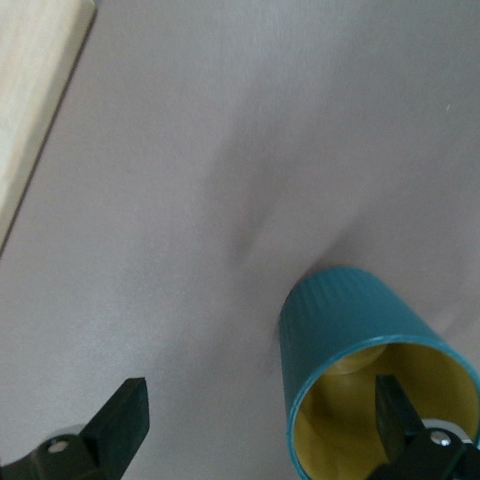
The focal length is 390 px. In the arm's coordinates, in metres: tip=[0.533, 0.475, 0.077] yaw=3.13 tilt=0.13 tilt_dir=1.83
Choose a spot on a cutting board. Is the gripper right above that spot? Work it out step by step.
Cutting board: pixel (23, 44)
Where the gripper would land: (264, 312)
Gap right in the image ≈ -0.106 m
Gap up in the image ≈ 0.144 m
Image right, in the arm's axes = (cos(yaw), sin(yaw)) = (cos(3.13), sin(3.13)) = (-1.000, 0.012)
Image up, in the arm's axes = (-sin(yaw), cos(yaw)) = (-0.012, -1.000)
Move = gap right × image right + gap up × image up = -0.106 × (-1.000, 0.012) + 0.144 × (-0.012, -1.000) = (0.104, -0.145) m
Goal = tip + move = (0.533, 0.475) + (0.104, -0.145) = (0.637, 0.330) m
Distance to move = √(0.104² + (-0.145)²) = 0.178 m
Lined up (within 0.02 m)? 0.178 ≥ 0.02, so no
